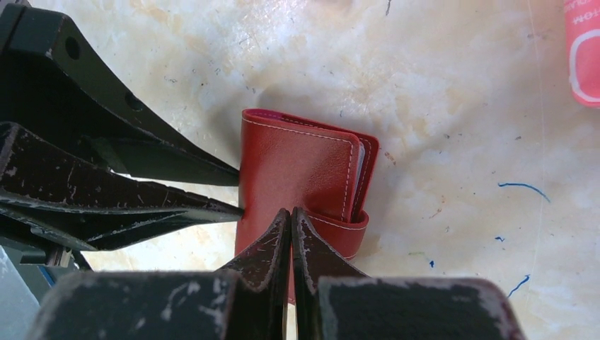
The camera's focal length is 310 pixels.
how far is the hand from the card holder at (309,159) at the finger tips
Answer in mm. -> 28 millimetres
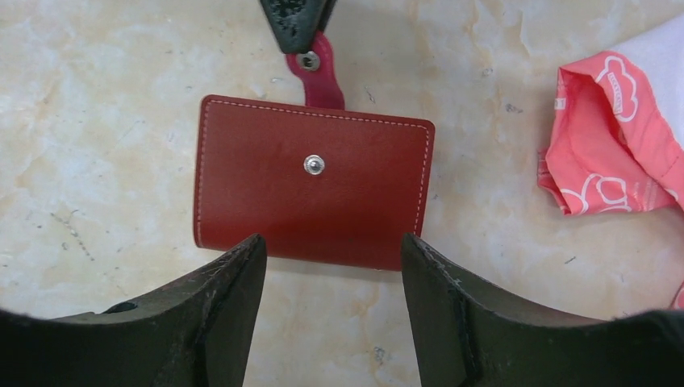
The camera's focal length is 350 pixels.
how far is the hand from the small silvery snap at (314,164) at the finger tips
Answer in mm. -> 36 millimetres
